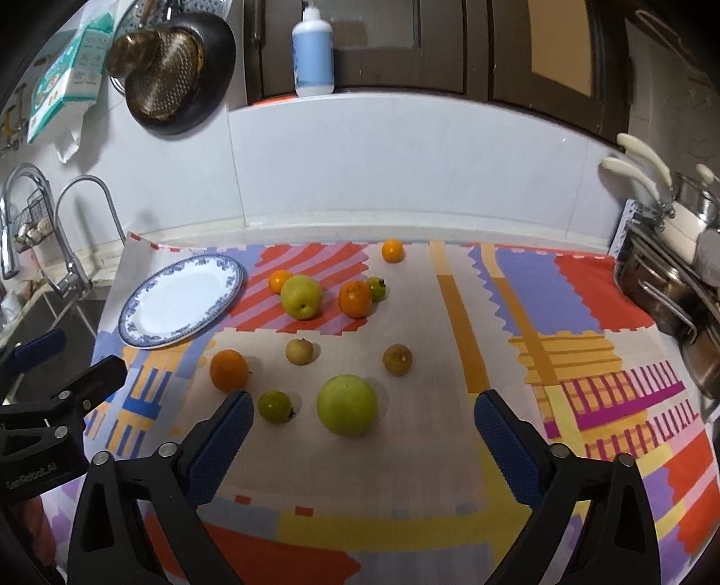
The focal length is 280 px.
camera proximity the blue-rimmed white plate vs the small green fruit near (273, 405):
small green fruit
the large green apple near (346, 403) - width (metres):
0.05
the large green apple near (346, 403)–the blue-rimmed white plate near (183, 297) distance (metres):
0.31
